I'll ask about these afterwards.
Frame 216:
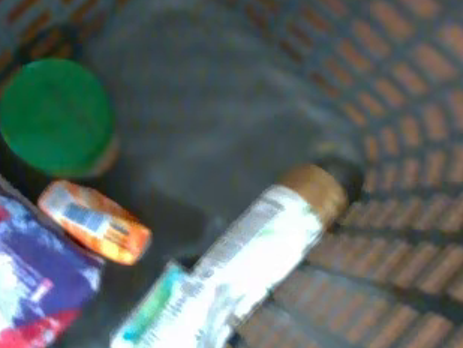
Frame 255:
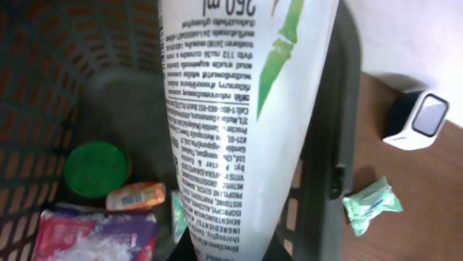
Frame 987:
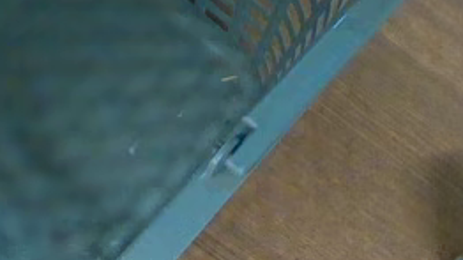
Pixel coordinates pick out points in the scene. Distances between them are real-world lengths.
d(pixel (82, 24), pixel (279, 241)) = 24.9 centimeters.
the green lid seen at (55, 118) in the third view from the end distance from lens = 28.8 centimeters.
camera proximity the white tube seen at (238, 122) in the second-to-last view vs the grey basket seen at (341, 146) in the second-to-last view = The white tube.
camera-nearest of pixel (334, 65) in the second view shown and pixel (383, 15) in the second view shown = Pixel (334, 65) in the second view shown.
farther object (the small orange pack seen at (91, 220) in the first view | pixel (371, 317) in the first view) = The small orange pack seen at (91, 220) in the first view.
